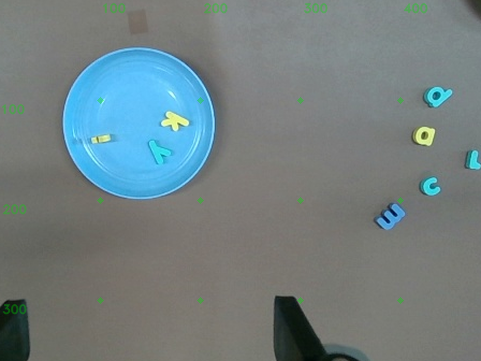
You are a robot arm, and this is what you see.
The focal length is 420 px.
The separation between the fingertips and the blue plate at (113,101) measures 41.6 centimeters.
